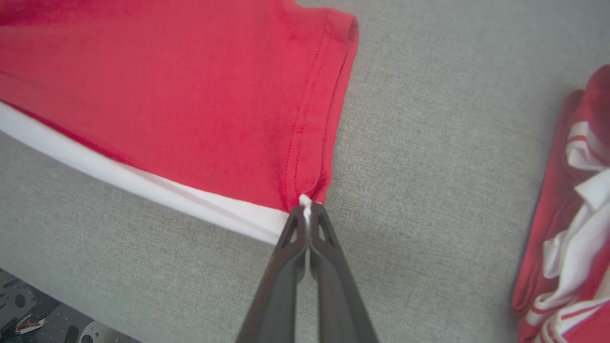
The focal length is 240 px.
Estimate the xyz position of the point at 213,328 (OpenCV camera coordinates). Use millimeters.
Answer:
(-61, 92, 157)

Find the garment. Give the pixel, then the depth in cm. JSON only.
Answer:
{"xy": [190, 95], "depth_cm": 15.9}

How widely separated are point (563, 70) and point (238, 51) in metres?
0.215

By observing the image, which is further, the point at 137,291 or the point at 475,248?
the point at 137,291

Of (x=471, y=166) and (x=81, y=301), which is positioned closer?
(x=471, y=166)

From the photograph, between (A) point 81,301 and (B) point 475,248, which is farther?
(A) point 81,301

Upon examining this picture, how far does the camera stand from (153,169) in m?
0.160

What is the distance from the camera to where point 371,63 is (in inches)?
6.01

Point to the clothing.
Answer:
[572,228]

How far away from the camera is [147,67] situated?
0.523 ft

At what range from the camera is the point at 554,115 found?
139mm

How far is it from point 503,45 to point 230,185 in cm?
20.3

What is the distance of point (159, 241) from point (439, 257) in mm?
184

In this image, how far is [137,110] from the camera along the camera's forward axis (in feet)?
0.523

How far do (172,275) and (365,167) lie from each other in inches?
5.88

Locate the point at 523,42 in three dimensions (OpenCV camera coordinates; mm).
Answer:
(145, -100, 147)

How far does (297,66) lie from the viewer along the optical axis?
0.154 meters

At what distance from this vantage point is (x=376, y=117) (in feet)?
0.487

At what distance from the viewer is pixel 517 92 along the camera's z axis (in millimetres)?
143
